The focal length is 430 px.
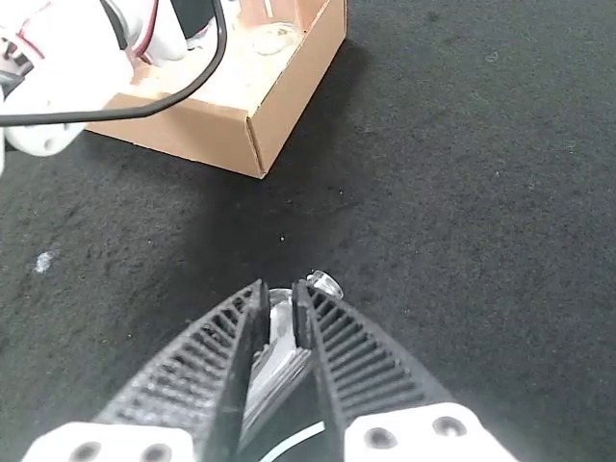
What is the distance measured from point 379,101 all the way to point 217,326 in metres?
0.211

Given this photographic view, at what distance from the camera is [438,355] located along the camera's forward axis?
197mm

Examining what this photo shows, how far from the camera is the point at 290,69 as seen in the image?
0.240 metres

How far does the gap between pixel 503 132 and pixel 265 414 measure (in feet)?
0.672

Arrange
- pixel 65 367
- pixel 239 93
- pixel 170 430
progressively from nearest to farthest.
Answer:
pixel 170 430
pixel 65 367
pixel 239 93

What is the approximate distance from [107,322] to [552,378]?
0.211m

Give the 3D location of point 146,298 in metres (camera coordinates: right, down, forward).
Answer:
(-0.088, 0.035, 0.225)

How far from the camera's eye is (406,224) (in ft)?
0.764

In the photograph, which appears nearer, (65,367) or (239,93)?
(65,367)

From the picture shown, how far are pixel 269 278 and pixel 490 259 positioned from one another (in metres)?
0.112

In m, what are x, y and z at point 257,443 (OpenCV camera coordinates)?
(-0.025, 0.090, 0.186)

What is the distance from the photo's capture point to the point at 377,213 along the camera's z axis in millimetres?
238

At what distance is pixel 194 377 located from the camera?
9.6cm

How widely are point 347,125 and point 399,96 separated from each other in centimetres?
4.1

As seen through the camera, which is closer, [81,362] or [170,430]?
[170,430]

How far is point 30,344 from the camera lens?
8.61 inches

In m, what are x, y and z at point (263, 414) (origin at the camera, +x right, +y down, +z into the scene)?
(-0.022, 0.076, 0.180)

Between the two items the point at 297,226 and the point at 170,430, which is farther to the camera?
the point at 297,226

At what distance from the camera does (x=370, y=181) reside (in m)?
0.250

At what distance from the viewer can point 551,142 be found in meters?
0.252

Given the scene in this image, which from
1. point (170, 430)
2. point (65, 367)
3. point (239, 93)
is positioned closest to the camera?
point (170, 430)

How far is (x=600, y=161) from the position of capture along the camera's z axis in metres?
0.242

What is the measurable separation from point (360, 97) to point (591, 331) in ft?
0.611
